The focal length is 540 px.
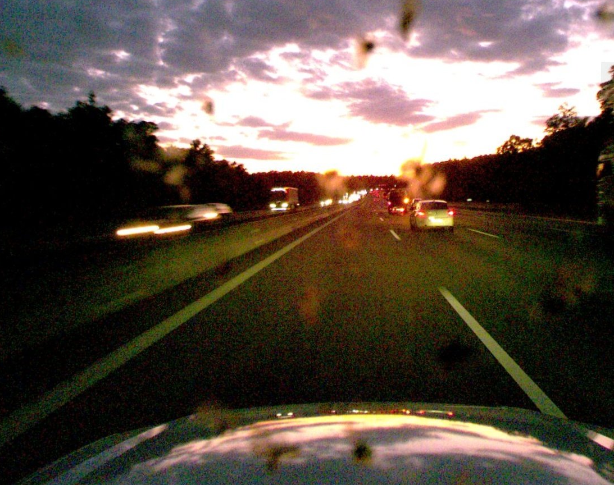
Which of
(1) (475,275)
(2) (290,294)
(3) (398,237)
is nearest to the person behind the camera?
(2) (290,294)

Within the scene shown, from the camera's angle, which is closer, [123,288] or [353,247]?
[123,288]

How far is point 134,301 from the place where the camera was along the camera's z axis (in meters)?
8.50

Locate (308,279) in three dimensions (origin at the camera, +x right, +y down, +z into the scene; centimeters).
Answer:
(3, 69, 1040)

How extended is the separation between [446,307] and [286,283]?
349 centimetres

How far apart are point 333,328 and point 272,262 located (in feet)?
22.7

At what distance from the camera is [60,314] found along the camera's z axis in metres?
6.76

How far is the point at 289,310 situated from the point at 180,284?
3241 millimetres

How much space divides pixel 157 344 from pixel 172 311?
1752 mm

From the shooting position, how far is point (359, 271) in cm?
1127

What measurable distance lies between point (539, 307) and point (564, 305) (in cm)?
41

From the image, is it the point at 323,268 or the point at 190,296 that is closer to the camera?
the point at 190,296

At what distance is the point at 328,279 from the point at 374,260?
10.8ft

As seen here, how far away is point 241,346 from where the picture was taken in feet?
19.1

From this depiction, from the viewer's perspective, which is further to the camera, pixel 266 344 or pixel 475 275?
pixel 475 275

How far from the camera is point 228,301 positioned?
8417mm

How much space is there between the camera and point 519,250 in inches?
585

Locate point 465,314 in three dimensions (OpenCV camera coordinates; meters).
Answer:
(2.07, 0.92, 7.03)

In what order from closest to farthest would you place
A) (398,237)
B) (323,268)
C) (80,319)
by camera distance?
(80,319), (323,268), (398,237)

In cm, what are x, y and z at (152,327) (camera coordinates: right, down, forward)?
(-185, 100, 686)

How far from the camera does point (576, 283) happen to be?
9116 millimetres

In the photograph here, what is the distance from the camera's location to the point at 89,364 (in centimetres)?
538

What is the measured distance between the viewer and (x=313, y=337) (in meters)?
6.16
